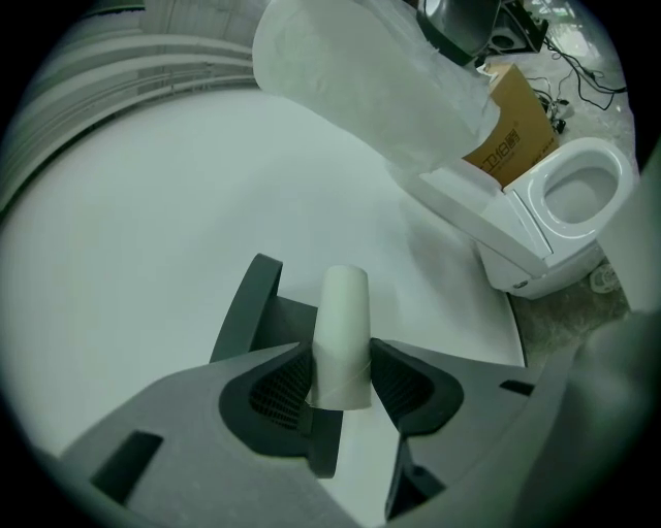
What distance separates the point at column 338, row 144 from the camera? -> Roughly 0.467 m.
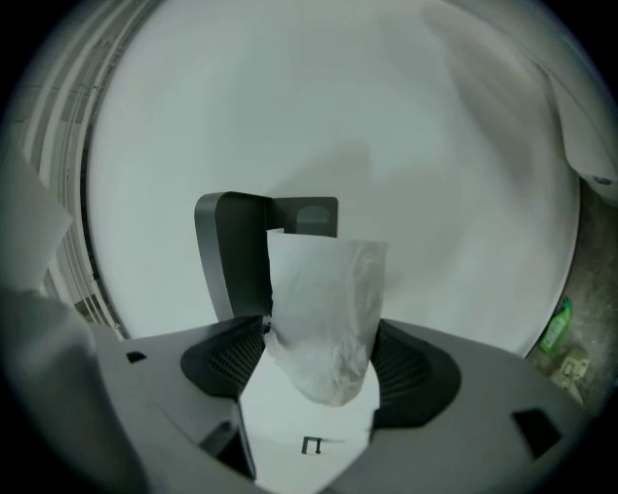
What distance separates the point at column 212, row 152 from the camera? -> Roughly 0.171 m.
